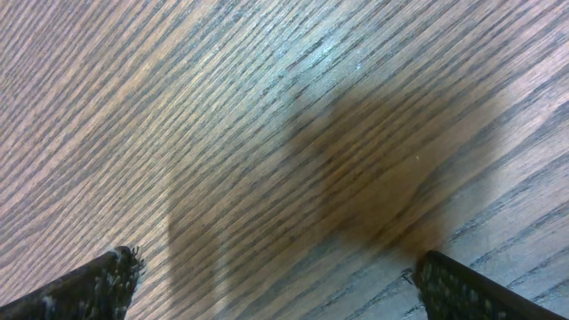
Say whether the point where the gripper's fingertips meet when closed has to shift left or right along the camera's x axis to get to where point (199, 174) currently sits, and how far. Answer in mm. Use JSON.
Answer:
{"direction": "left", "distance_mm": 32}

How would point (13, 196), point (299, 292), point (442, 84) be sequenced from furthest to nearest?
point (13, 196) > point (299, 292) > point (442, 84)

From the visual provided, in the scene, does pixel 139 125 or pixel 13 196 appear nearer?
pixel 139 125

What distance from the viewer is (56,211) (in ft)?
0.442

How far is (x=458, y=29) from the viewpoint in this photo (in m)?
0.086

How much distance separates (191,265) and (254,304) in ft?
0.101

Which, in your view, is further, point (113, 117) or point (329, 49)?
point (113, 117)

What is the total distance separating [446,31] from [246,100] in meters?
0.068

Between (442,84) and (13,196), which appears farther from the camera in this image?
(13,196)

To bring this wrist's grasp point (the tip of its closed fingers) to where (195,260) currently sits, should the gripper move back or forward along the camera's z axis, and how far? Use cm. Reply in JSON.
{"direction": "forward", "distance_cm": 2.5}

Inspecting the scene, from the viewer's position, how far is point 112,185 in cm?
12.5

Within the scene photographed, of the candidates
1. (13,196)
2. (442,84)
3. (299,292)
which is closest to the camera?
(442,84)

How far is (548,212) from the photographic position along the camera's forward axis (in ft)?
0.286

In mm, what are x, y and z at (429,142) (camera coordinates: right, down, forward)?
(48, -5, 92)

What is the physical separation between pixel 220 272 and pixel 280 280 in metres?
0.025

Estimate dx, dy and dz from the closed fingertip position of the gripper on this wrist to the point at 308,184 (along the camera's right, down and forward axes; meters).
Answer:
(0.010, -0.026, 0.009)

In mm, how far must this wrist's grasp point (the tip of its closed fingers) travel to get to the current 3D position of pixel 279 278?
21

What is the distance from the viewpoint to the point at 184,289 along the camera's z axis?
0.404ft

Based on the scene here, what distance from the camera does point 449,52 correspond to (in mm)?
88

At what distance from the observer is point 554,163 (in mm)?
85

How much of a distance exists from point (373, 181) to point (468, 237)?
0.035m

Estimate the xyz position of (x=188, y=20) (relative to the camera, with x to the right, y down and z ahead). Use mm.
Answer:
(-35, -51, 106)

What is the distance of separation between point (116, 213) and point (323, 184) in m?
0.092

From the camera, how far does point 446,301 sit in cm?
8.1

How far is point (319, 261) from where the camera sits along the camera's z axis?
10.7 cm

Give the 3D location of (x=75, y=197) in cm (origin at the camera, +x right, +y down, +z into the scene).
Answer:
(-9.5, 1.8, 13.1)

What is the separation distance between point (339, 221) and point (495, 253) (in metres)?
0.050
